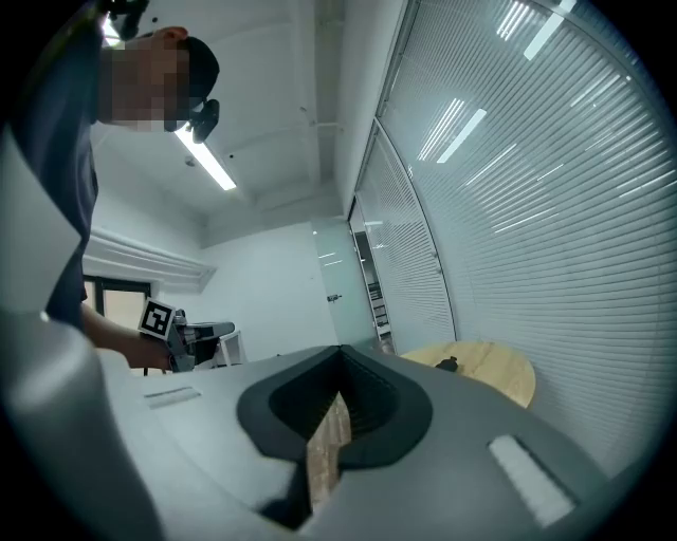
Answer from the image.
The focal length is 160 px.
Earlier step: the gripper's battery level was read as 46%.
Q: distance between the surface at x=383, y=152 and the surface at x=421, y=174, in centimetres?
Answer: Approximately 52.8 centimetres.
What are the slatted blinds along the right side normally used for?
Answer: Controlling light and privacy
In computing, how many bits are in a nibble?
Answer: Four bits
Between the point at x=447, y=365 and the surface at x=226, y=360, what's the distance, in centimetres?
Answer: The distance is about 283.8 centimetres.
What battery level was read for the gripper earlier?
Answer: The gripper's battery level was read as 46%.
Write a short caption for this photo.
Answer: A fisheye view from a gripper shows a person in a cap working in a white room with glass partitions.
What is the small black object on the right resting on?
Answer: It is resting on a light wooden surface with a rounded edge.
